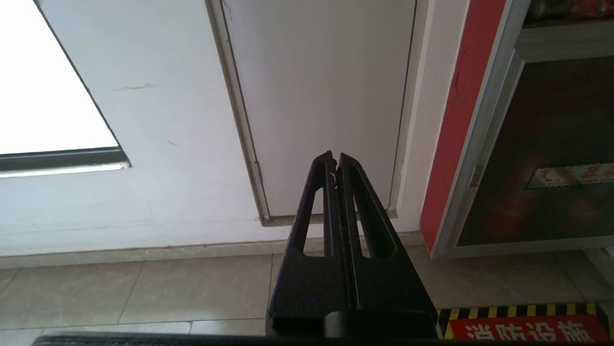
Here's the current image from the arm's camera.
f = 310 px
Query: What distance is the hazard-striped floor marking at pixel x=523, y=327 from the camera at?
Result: about 113.2 cm
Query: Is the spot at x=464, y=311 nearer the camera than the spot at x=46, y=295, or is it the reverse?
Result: the spot at x=464, y=311
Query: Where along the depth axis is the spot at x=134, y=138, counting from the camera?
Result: about 105.8 cm
